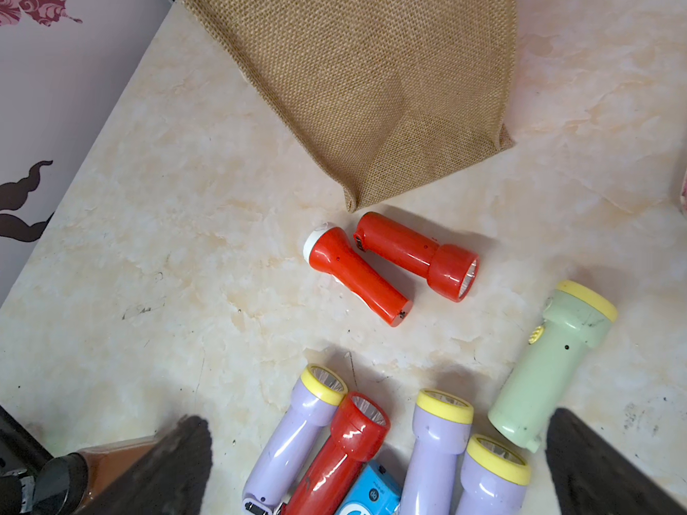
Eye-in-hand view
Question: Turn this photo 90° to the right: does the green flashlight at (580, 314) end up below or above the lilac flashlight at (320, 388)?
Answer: Below

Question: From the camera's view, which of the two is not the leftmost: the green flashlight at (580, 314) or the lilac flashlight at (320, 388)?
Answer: The green flashlight

